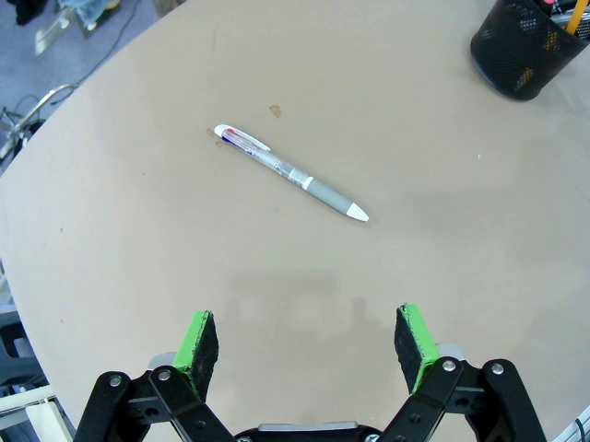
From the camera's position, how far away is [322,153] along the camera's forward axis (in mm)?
253

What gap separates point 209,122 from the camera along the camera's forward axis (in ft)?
0.886

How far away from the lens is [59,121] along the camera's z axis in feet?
0.983

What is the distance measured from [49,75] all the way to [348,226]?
79.81 inches

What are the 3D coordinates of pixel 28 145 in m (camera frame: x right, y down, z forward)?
(-0.323, -0.097, 0.305)

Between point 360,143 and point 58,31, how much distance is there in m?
2.248

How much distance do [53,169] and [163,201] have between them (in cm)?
15.7

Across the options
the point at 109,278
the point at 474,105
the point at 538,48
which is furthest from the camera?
the point at 109,278

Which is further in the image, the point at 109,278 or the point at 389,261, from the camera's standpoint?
the point at 109,278

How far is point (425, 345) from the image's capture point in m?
0.109

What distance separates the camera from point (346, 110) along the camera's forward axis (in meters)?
0.254

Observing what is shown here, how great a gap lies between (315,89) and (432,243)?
15.4 centimetres

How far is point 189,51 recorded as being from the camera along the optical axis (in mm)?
282

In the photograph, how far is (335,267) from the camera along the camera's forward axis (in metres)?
0.243

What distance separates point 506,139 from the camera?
0.233 metres

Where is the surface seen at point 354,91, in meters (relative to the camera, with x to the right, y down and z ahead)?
(0.049, -0.110, 0.255)

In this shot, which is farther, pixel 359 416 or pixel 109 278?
pixel 109 278

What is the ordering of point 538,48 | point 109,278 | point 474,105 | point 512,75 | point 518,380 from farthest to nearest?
point 109,278 → point 474,105 → point 512,75 → point 538,48 → point 518,380

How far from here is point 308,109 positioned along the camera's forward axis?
0.259 metres

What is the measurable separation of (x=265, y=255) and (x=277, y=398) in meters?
0.114

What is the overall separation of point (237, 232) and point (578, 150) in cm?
31.6

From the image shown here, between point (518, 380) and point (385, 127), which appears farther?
point (385, 127)

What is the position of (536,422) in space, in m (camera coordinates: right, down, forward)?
(0.065, 0.053, 0.062)
